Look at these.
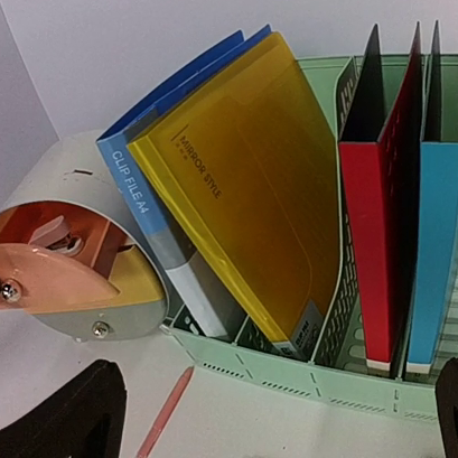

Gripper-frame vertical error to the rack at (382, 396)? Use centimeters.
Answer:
Down: 22.2 centimeters.
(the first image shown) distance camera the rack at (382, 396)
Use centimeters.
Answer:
Approx. 31.3 centimeters.
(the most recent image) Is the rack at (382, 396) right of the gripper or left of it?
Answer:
Right.
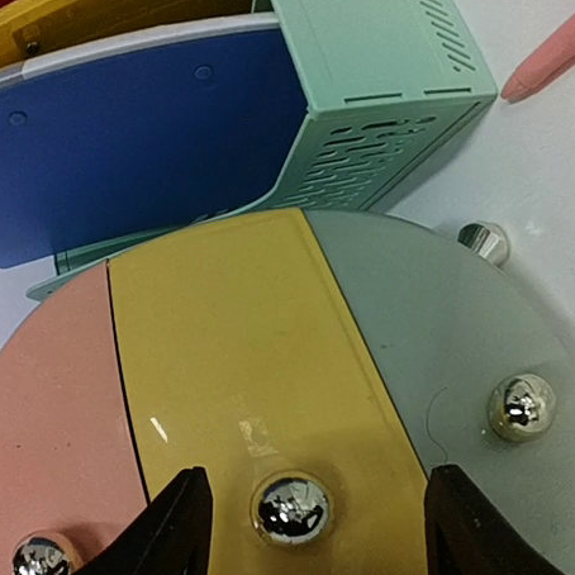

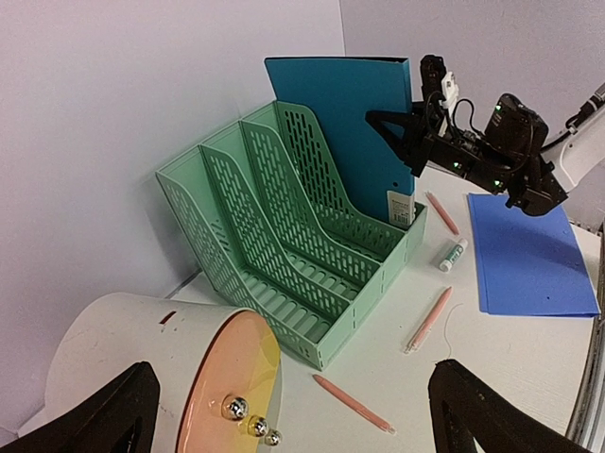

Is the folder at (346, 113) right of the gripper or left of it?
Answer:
Right.
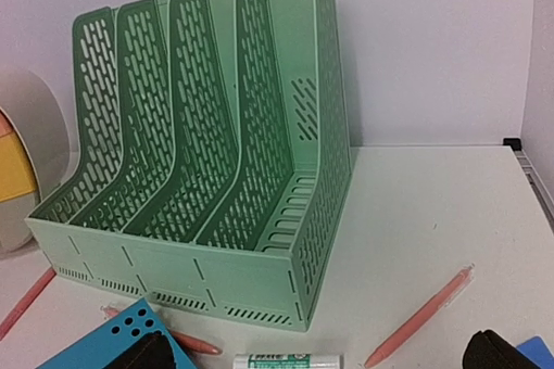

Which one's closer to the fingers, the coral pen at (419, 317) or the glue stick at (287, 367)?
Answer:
The glue stick.
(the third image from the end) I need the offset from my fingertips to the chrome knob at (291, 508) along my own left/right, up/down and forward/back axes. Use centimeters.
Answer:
Left: 0.6 centimeters / down: 0.9 centimeters / forward: 0.1 centimeters.
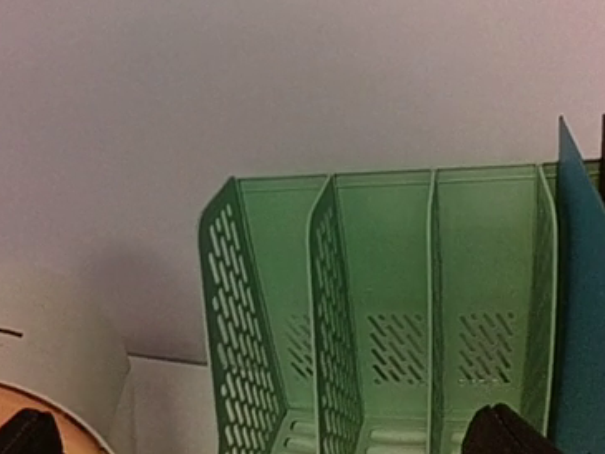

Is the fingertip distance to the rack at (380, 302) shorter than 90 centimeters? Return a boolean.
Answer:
True
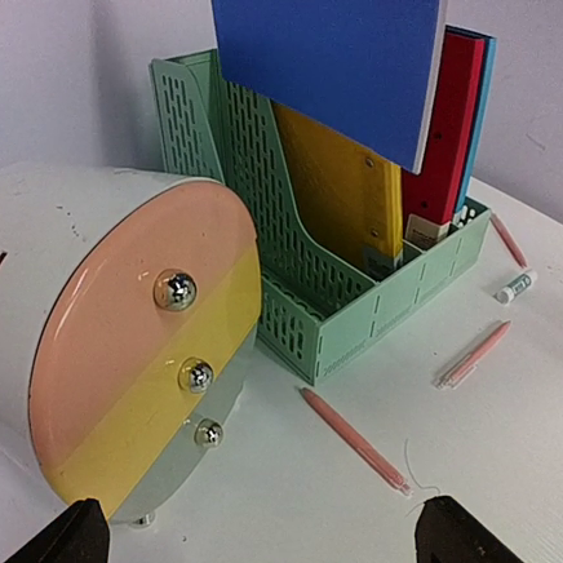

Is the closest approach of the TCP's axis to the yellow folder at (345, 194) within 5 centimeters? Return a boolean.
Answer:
False
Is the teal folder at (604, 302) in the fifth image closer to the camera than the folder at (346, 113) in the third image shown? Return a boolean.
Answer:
True
